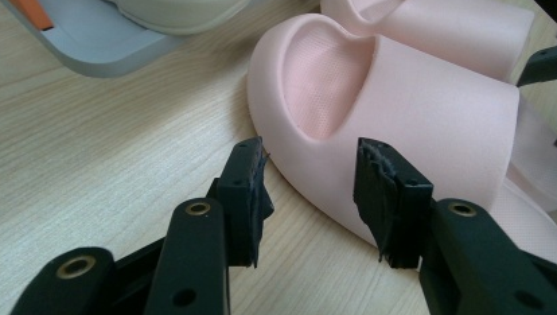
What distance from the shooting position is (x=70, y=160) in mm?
136

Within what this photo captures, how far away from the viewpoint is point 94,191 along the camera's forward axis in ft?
0.442

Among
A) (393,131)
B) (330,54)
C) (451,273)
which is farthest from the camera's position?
(330,54)

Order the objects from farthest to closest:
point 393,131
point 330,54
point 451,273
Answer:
point 330,54
point 393,131
point 451,273

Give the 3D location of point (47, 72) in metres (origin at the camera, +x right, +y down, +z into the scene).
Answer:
(-0.117, -0.043, 0.147)

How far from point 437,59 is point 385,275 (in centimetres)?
12.8

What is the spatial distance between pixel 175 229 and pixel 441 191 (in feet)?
0.394

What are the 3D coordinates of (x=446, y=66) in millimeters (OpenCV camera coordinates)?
(91, -49, 157)

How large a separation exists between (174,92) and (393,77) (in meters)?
0.121

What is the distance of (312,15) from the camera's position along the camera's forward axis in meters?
0.165

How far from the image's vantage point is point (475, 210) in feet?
0.232

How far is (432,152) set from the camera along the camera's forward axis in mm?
134

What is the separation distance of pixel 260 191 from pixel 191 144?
0.081 meters

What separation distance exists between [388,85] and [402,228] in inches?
3.59

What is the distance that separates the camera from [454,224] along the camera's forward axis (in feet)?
0.217

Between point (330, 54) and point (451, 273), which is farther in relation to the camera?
point (330, 54)

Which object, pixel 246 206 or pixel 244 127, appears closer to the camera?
pixel 246 206

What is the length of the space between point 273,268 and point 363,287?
0.055m

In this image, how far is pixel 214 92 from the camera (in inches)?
6.95

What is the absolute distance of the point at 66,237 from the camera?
125mm

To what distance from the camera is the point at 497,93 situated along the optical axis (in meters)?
0.144

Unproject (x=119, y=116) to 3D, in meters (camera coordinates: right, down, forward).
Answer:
(-0.083, -0.021, 0.151)

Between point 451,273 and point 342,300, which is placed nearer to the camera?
point 451,273
